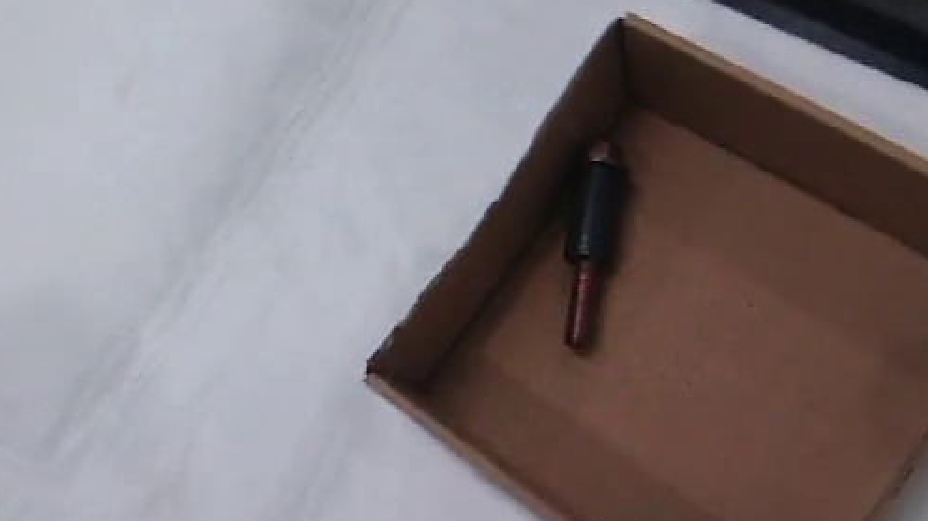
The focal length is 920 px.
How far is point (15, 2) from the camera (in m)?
0.437
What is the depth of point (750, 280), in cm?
33.3
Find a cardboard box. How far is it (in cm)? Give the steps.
Position in the image: (820, 295)
Opposite edges: (511, 175), (919, 456)
Size in pixels = √((919 - 511)² + (456 - 175)²) = 495 px
Physical size ≈ 16.4 cm
Distance = focal length · physical size / size in pixels = 920 · 16.4 / 495 = 30.5 cm
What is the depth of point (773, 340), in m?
0.326
